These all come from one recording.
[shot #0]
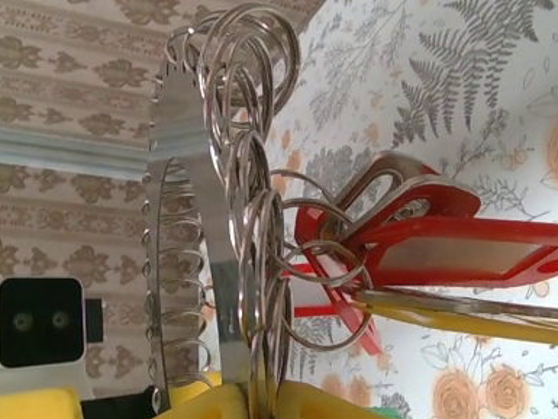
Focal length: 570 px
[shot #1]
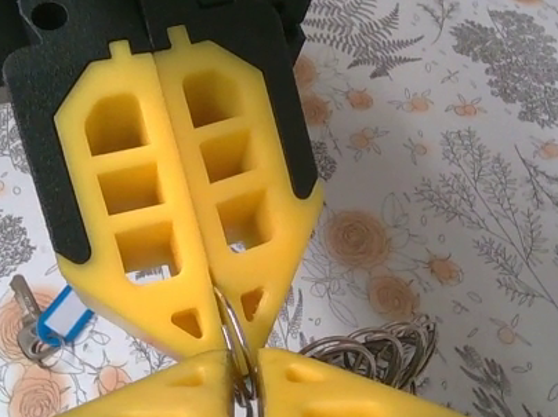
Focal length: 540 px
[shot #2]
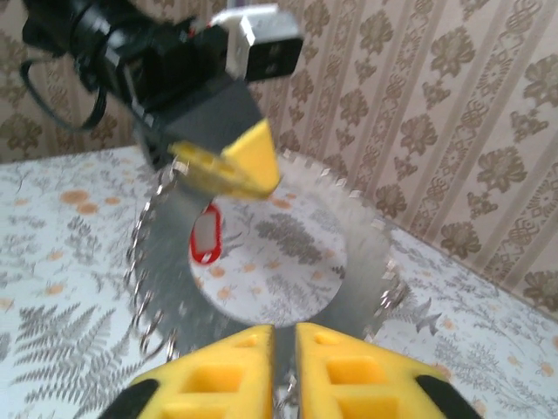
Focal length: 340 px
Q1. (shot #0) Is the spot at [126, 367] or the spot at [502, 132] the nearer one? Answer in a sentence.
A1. Depth-wise, of the spot at [126, 367] and the spot at [502, 132], the nearer is the spot at [502, 132].

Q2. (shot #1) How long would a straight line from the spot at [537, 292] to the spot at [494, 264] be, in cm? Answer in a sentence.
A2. The direct distance between the spot at [537, 292] and the spot at [494, 264] works out to 2.8 cm.

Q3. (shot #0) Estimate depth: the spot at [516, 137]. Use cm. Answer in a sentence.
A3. The camera depth at the spot at [516, 137] is 34.1 cm.

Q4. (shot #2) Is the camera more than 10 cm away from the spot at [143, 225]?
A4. Yes.

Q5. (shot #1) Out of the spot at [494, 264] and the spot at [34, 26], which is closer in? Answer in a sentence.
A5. Of the spot at [494, 264] and the spot at [34, 26], the one in front from the camera's view is the spot at [34, 26].

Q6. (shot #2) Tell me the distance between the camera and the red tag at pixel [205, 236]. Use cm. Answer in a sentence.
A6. Looking through the camera, the red tag at pixel [205, 236] is about 21.1 cm away.

